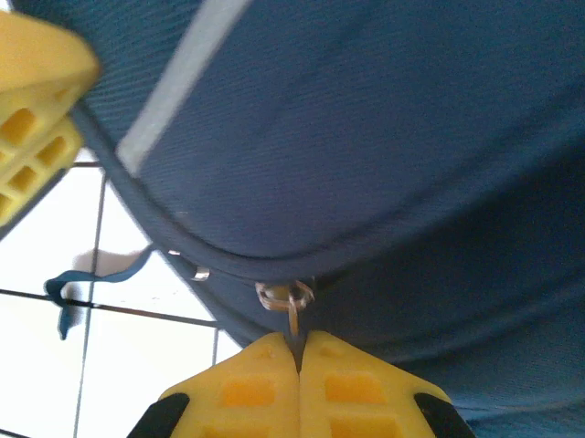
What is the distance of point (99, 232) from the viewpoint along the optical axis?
0.839 feet

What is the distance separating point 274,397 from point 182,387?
0.056 feet

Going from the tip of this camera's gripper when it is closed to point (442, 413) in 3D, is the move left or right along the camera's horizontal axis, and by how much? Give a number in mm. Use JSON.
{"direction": "right", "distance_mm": 22}

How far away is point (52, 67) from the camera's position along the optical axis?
9.4cm

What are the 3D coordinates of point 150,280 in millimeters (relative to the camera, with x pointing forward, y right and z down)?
(240, -94, 38)

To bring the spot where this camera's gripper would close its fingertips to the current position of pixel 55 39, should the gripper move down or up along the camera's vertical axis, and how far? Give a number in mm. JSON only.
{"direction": "up", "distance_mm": 85}

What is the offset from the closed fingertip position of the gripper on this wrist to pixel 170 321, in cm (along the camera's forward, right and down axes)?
(13.9, -8.1, 2.9)

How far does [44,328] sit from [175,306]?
4.47 inches

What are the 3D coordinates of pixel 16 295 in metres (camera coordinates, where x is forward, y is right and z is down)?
(0.273, -0.210, 0.055)

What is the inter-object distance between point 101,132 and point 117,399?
0.205 m

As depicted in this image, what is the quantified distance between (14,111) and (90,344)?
20.8 cm

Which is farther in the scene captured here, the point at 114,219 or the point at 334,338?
the point at 114,219

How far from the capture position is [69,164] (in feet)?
0.401

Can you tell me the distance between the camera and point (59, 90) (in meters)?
0.097

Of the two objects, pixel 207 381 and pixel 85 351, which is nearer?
pixel 207 381

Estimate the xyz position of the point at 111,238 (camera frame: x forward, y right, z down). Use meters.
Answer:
(0.252, -0.127, 0.011)

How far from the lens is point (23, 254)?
0.901ft

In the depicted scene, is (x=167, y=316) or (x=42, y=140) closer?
(x=42, y=140)

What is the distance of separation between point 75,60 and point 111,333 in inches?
7.85

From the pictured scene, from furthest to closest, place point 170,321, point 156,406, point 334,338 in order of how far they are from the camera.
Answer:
point 170,321 → point 334,338 → point 156,406

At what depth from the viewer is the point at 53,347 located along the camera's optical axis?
10.16 inches

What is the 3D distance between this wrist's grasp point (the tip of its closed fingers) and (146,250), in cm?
18.1

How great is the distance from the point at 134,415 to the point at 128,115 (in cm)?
21.4

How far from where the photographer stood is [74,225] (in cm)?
26.2

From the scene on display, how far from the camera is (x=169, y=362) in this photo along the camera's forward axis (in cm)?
23.0

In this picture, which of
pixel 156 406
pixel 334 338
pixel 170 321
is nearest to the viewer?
pixel 156 406

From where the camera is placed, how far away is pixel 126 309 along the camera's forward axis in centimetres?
24.3
